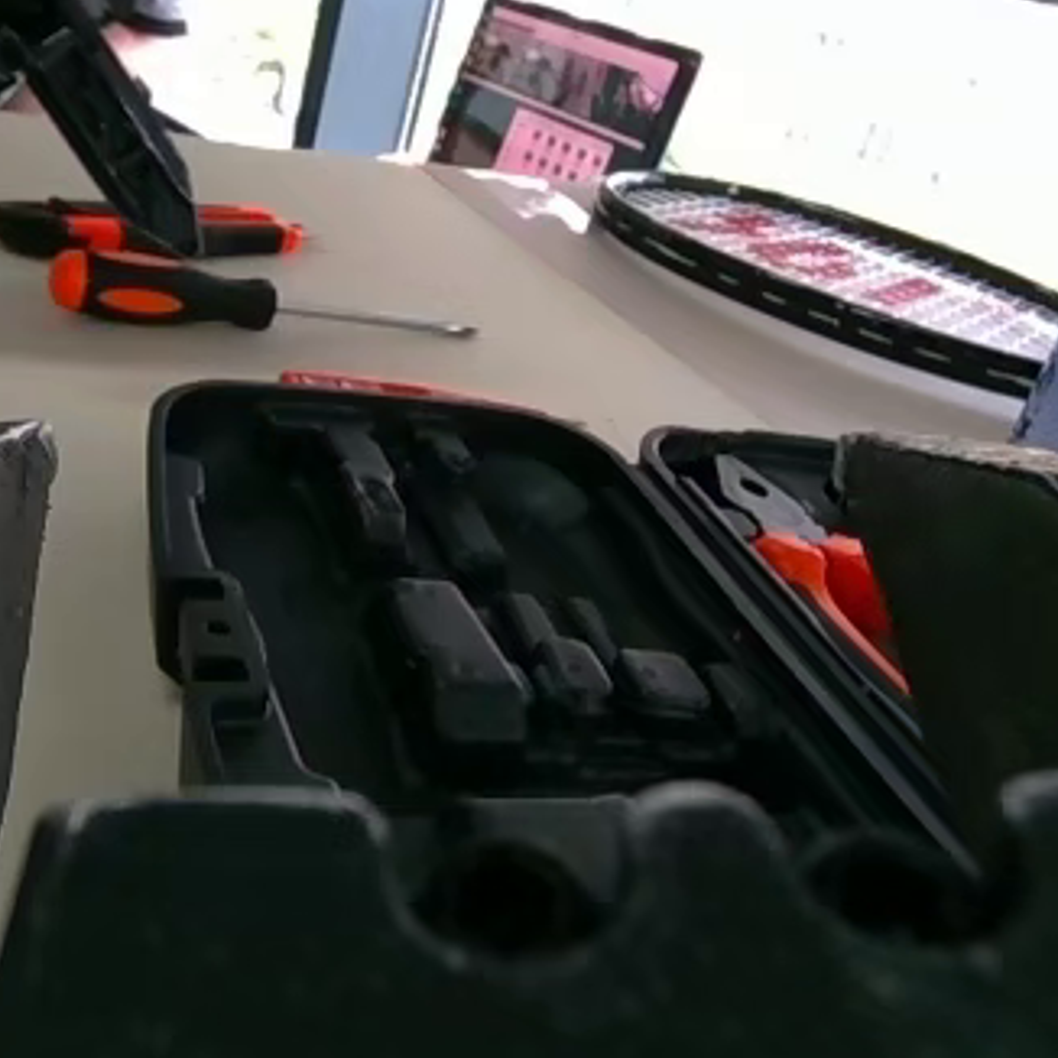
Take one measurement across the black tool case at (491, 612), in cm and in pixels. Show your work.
Actual size ≈ 15.8 cm
Endpoints: (155, 587), (828, 638)
Size in the image = √((828 − 155)² + (638 − 587)²) = 675 px
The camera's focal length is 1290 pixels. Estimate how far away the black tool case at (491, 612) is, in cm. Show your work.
Distance = focal length × actual size / size in the image = 1290 × 15.8 / 675 = 30.2 cm
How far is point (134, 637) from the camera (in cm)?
29.2
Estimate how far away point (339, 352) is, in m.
0.48
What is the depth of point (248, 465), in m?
0.36
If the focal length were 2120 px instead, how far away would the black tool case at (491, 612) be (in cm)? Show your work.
Distance = focal length × actual size / size in the image = 2120 × 15.8 / 675 = 49.6 cm
